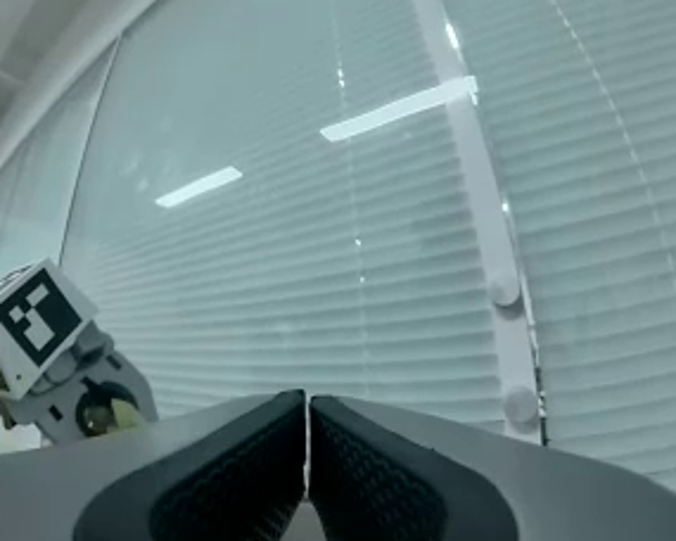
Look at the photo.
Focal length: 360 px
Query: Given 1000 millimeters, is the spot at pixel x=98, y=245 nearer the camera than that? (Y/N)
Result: Y
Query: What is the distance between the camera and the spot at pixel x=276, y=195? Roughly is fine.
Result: 531 millimeters
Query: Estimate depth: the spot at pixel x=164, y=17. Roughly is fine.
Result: 928 millimeters
